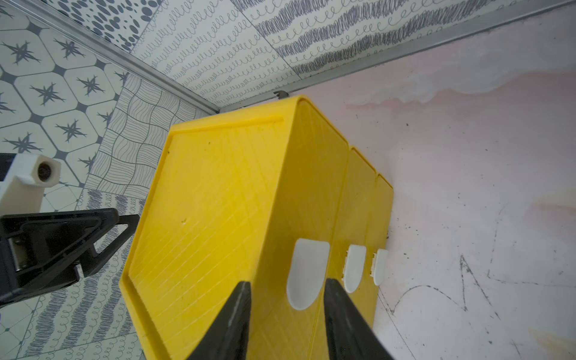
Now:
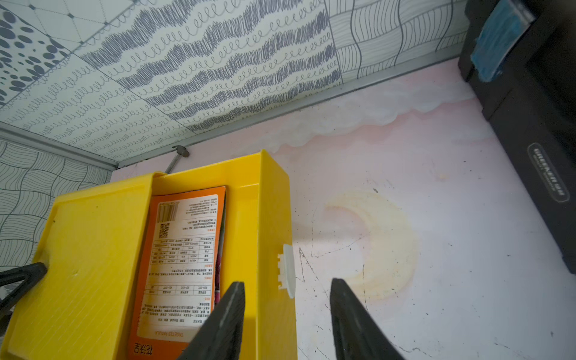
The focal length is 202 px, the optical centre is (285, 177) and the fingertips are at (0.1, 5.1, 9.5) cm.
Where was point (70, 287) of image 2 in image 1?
[178, 238]
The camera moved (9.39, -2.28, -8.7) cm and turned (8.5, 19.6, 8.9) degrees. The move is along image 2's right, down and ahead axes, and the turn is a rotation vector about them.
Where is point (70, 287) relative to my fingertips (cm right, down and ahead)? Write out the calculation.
Match in image 1: (178, 238)
Lens distortion: small, but non-square pixels can throw off triangulation
Depth by eye ≈ 20.9 cm
Right of the camera ≈ -22.3 cm
Down from the camera ≈ 10.7 cm
From the fingertips = (right, down, depth) − fingertips = (-22.3, 10.7, 20.9) − (0.1, 5.1, 9.5) = (-22.4, 5.6, 11.4) cm
Between the fingers? no
